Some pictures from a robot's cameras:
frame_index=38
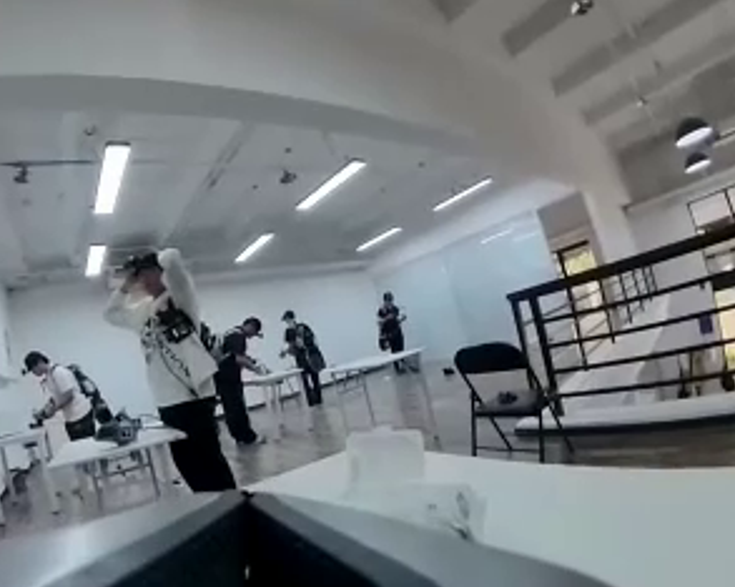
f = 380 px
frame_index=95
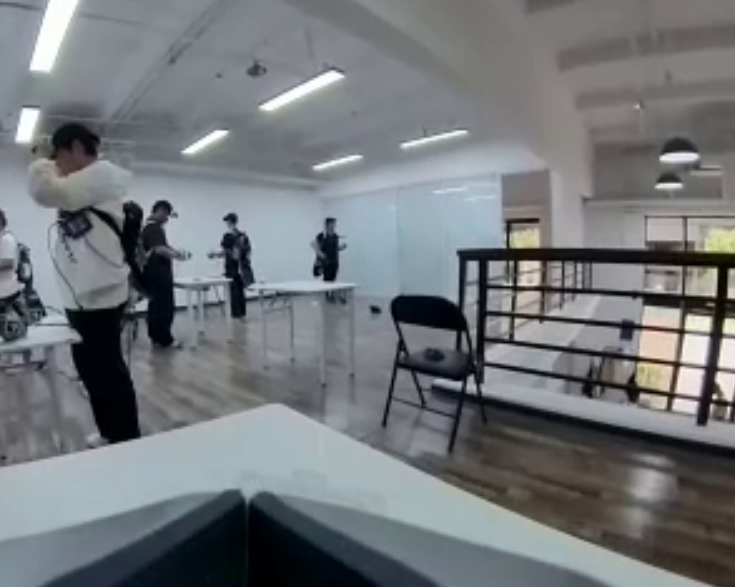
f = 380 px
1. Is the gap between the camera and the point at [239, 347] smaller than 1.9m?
No.
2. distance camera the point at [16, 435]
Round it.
Estimated at 1.5m.
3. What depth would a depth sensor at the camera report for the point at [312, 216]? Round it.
5.8m.
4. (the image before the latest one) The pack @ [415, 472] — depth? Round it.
Maybe 0.4m.
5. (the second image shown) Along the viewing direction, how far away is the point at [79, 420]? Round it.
I'd say 1.8m.
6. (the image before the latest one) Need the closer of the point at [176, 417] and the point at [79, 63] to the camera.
The point at [79, 63] is nearer the lens.
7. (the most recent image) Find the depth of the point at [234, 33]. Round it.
Estimated at 3.2m.
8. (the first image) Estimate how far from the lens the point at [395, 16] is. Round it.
Somewhere near 2.5m.
